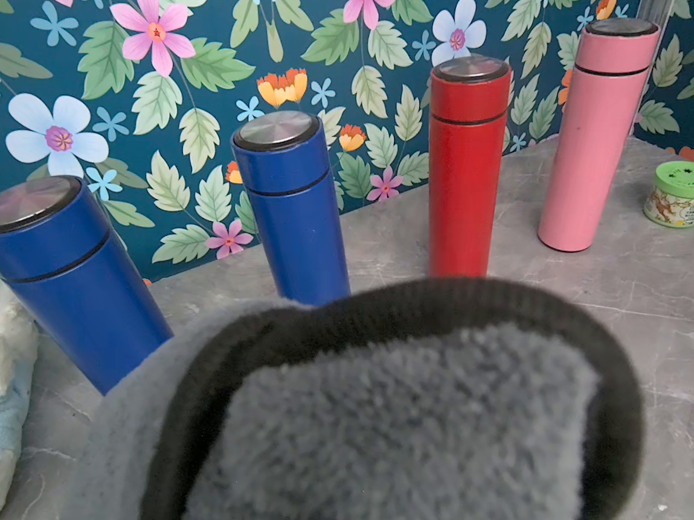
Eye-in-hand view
Of the surface at (255, 16) and the surface at (400, 139), the more remote from the camera is the surface at (400, 139).
The distance from the surface at (661, 25) to the green-lidded jar located at (681, 196) is 0.347 m.
The additional distance from the camera to the surface at (515, 161), beyond the green-lidded jar located at (681, 196), is 0.209 m.
Of the surface at (661, 25) and the surface at (0, 47), the one in front from the camera's view is the surface at (0, 47).
The surface at (481, 108) has a depth from the camera of 0.321 m.
In camera coordinates, the surface at (546, 42) has a depth of 0.626 m.
